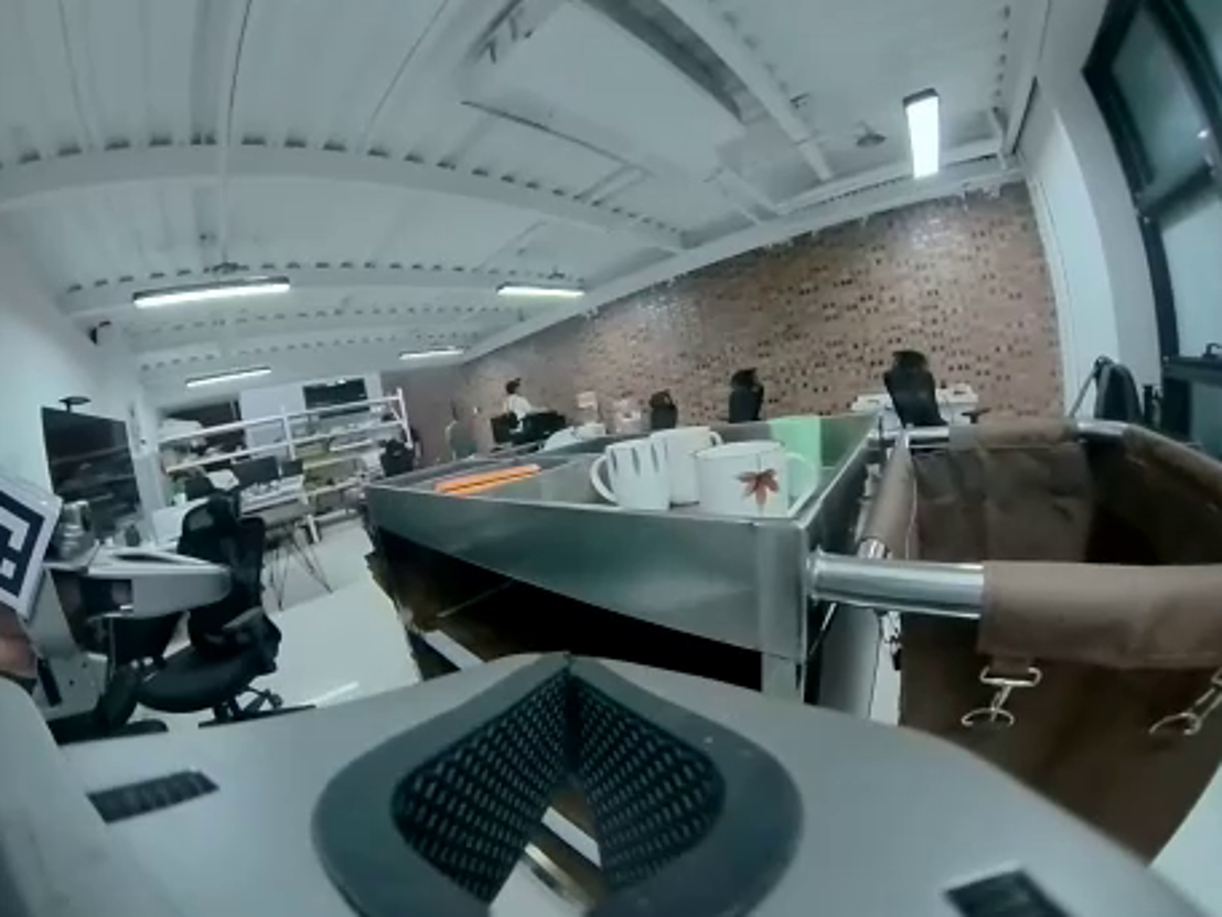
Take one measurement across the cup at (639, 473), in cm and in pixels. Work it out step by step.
Physical size ≈ 10.6 cm
Edge pixels: (590, 473), (668, 473)
Apparent size = 668 - 590 = 78 px
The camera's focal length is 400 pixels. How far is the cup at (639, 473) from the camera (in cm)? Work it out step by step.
Distance from the camera = focal length × physical size / apparent size = 400 × 10.6 / 78 = 54.4 cm
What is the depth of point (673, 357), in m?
4.713
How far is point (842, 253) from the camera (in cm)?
315.6
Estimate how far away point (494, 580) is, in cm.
91.6
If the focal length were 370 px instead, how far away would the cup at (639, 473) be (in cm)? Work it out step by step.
Distance from the camera = focal length × physical size / apparent size = 370 × 10.6 / 78 = 50.3 cm
